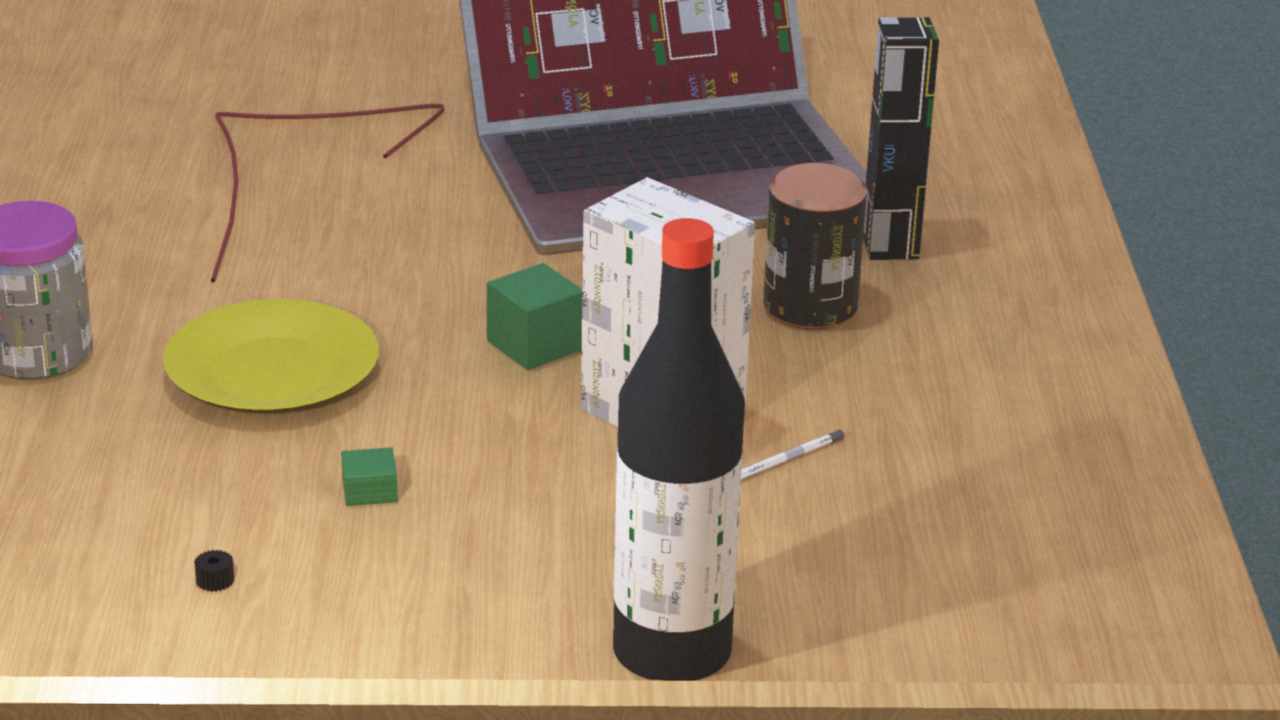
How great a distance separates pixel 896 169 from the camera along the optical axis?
204.6cm

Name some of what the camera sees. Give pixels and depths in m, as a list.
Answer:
- can (814,245): 1.949 m

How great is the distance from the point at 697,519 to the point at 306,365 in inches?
18.59

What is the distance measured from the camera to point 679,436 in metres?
1.522

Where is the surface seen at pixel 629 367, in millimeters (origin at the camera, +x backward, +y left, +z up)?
(-1833, 7, -5)

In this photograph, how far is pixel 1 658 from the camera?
1622 millimetres

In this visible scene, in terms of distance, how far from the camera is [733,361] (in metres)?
1.835

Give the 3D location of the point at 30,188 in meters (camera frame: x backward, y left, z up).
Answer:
(-2.159, 0.508, 0.143)

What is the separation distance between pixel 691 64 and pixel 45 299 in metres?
0.670

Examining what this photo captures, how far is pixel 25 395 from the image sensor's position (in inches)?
74.21

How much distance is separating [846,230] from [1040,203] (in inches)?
11.61

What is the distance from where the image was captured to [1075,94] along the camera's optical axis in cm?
411.8

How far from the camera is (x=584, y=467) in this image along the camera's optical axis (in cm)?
182.2

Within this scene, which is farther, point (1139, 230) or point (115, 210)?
point (1139, 230)

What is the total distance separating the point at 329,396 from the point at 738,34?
62.4cm

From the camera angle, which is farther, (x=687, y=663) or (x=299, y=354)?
(x=299, y=354)

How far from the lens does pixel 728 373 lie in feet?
5.035
